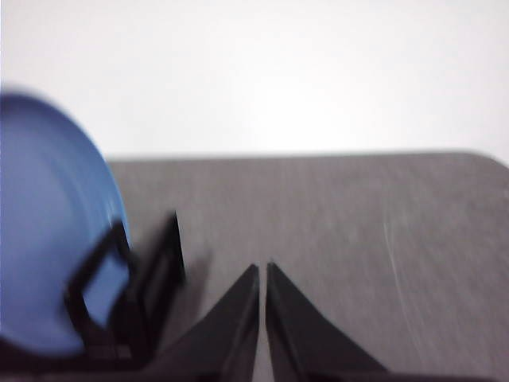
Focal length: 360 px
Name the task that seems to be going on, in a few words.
Possibly handling a plate in a rack
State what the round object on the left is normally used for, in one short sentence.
It looks like a plate, which is normally used for serving food.
Work out how far the gripper fingertips are from the blue plate near (52, 231). (Unit: cm)
26 centimetres
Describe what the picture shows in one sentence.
A blurry view shows a blue, round, plate-like object upright by a black rack-like holder on the left, with a grey surface, a pale background and dark gripper fingers at the bottom.
